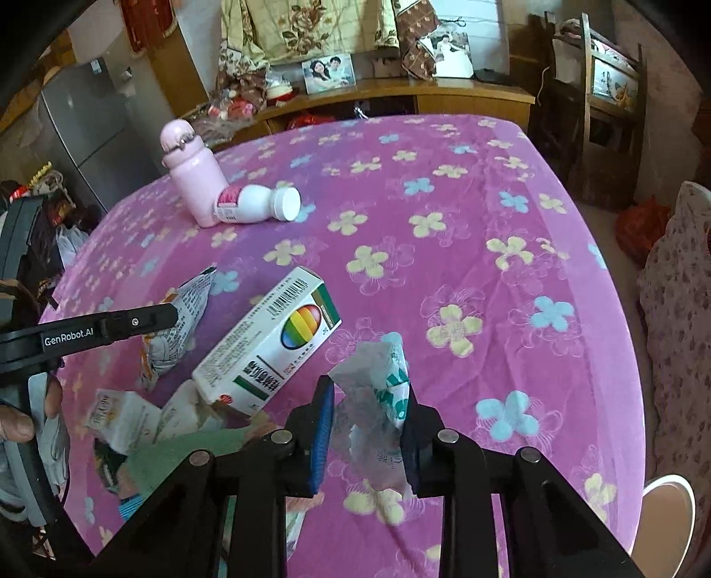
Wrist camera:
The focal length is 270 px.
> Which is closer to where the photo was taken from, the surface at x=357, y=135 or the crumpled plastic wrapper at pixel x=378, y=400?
I'd say the crumpled plastic wrapper at pixel x=378, y=400.
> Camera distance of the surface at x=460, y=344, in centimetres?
Its depth is about 18.0 cm.
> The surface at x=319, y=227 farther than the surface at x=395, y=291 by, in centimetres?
The gap is 6.5 cm.
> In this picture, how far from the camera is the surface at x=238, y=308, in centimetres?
I'd estimate 23.9 cm.
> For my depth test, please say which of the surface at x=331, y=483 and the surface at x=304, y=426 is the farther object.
That would be the surface at x=331, y=483.
